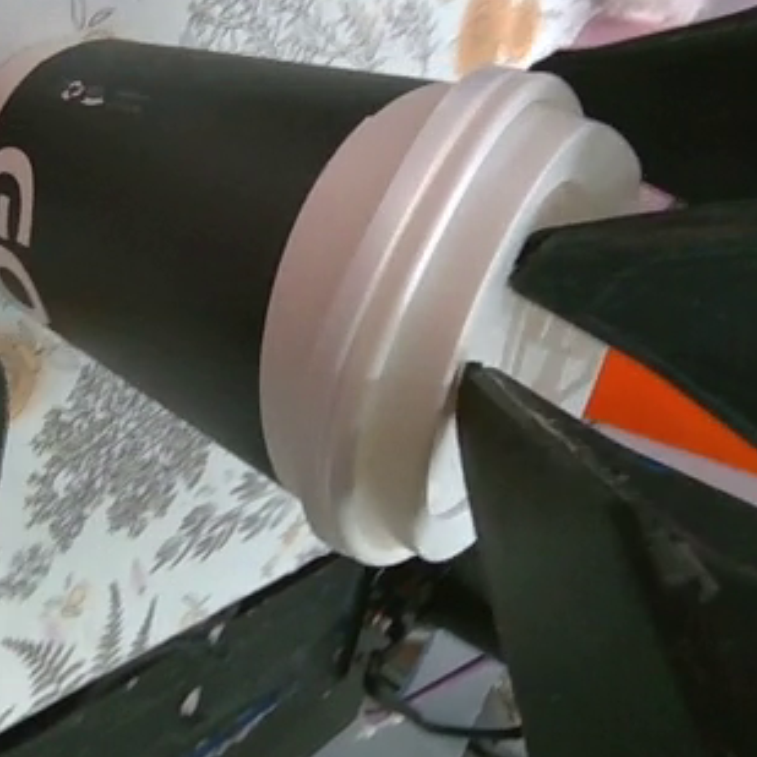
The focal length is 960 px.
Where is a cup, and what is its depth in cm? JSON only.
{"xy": [275, 243], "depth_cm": 14.1}
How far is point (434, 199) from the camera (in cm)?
13.0
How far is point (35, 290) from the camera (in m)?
0.185
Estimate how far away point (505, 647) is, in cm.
12.5
